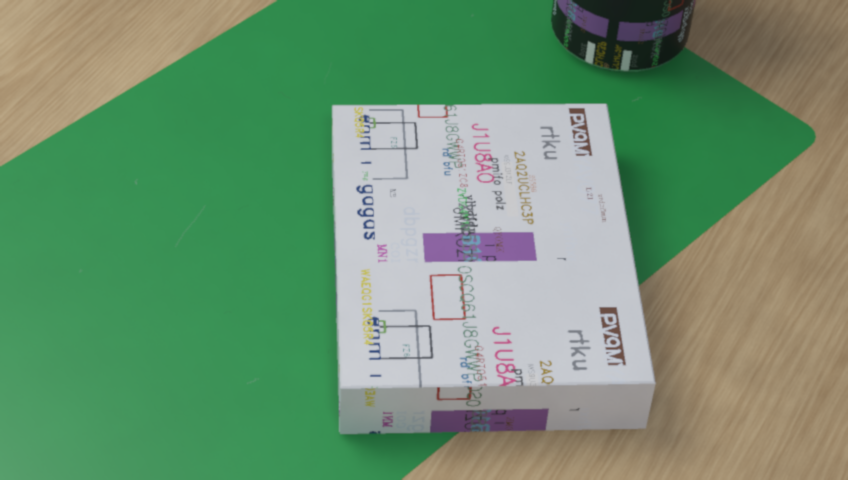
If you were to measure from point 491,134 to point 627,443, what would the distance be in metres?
0.169

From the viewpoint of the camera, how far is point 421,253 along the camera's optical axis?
82.8cm

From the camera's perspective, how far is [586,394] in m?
0.788

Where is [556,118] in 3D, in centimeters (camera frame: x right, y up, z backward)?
(6.4, 5.9, -89.1)

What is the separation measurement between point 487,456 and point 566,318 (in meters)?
0.069

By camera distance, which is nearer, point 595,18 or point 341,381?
point 341,381

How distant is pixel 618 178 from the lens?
2.839 feet

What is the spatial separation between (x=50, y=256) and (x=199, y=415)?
11.9 centimetres

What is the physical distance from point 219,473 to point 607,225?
21.0cm

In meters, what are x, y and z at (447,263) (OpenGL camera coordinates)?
(0.011, -0.011, -0.825)

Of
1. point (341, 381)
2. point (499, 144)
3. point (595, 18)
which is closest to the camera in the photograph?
point (341, 381)

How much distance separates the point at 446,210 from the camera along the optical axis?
847 millimetres

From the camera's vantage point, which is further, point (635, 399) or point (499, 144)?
point (499, 144)

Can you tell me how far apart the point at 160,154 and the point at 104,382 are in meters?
0.143

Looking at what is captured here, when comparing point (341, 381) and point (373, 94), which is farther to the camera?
point (373, 94)

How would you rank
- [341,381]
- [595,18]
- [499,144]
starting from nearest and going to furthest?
[341,381] < [499,144] < [595,18]

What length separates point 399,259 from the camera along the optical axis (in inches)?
32.48

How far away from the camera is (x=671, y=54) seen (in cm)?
96.4

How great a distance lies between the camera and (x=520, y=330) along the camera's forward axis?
0.800 metres

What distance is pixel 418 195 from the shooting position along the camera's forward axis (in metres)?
0.852

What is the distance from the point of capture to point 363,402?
30.85 inches

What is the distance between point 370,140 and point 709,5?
0.779ft

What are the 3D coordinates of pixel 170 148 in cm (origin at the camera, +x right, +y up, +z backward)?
(-12.6, 4.5, -91.4)
